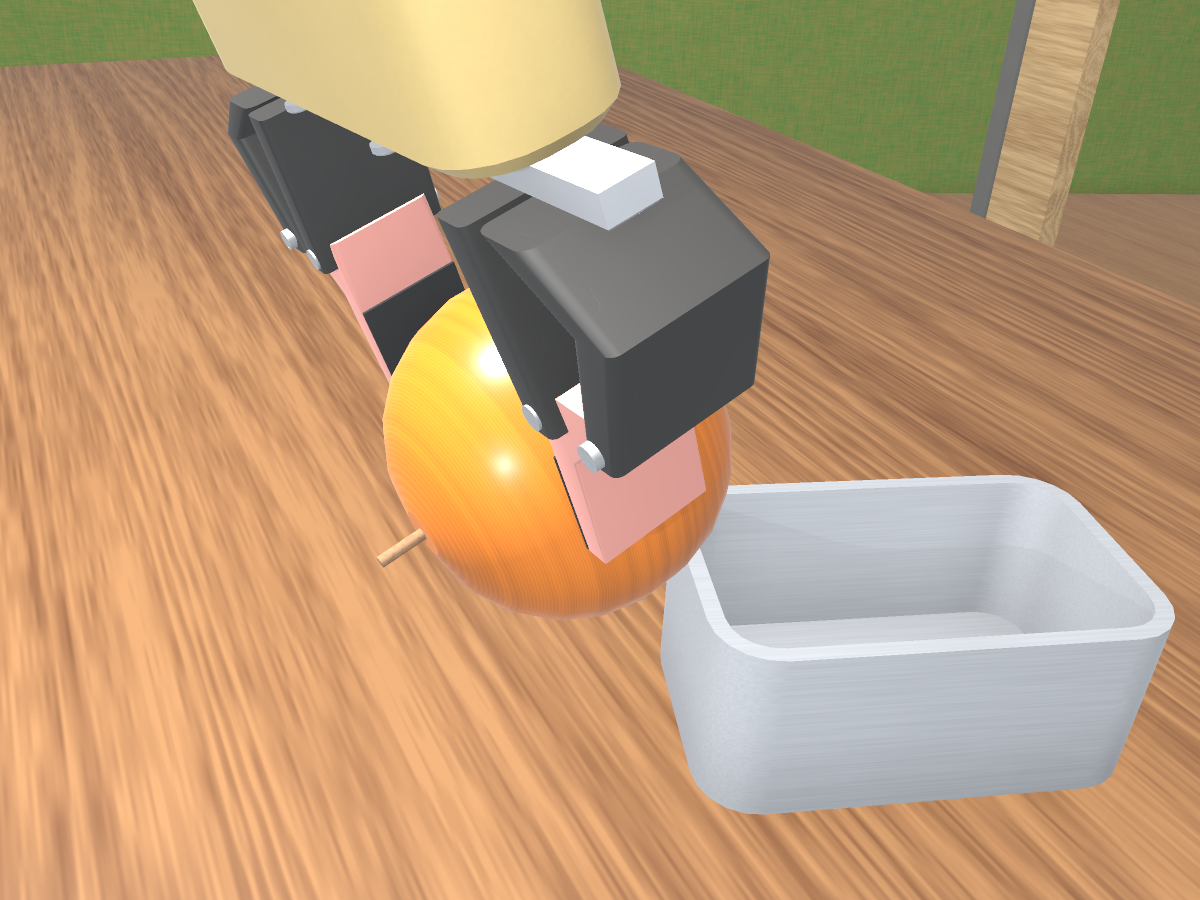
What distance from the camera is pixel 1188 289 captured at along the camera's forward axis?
2645 millimetres

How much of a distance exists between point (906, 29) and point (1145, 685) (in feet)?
9.946

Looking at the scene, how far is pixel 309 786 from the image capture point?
13.38 inches

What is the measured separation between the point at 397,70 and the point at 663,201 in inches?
1.45

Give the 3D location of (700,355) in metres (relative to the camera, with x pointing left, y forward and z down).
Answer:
(-0.013, 0.143, -0.013)

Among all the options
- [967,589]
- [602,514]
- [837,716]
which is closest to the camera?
[602,514]

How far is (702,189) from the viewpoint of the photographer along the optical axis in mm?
140

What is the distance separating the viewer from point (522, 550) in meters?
0.195

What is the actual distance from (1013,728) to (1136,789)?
0.058 metres

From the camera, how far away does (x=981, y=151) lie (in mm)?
3213

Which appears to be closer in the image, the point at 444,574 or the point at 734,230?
the point at 734,230

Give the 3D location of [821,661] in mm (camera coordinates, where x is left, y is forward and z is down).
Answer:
(-63, 306, 61)

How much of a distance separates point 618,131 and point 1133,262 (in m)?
3.022

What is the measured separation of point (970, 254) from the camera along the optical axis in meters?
0.791

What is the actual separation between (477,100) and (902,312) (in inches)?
23.71

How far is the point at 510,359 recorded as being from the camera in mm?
156

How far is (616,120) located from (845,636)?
0.803 m

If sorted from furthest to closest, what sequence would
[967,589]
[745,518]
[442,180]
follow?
[442,180] > [967,589] > [745,518]

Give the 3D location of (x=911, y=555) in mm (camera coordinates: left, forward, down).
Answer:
(-118, 405, 40)

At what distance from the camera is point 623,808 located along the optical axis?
1.106 ft

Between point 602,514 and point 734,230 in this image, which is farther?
point 602,514

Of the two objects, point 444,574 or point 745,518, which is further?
point 444,574

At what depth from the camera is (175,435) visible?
52.3 cm
